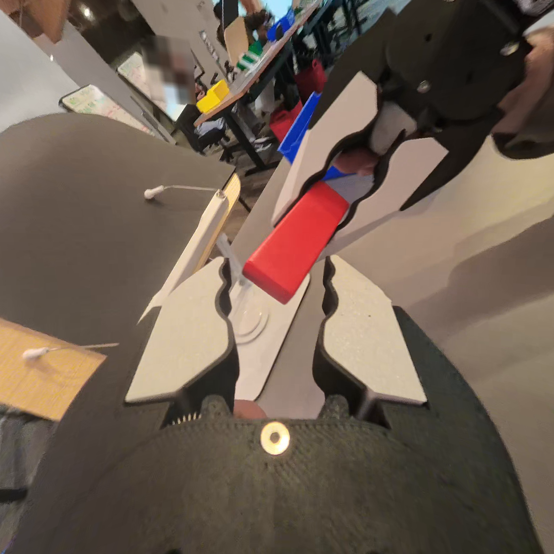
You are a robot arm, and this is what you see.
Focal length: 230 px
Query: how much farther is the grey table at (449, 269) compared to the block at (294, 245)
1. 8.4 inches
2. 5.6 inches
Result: 2
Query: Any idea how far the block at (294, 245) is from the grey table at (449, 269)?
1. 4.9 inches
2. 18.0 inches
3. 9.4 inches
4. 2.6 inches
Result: 3
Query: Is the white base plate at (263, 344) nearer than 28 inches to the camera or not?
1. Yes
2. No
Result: 1
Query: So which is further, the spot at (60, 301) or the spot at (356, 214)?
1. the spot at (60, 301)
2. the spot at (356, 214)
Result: 1
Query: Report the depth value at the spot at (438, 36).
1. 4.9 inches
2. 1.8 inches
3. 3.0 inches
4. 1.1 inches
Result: 1
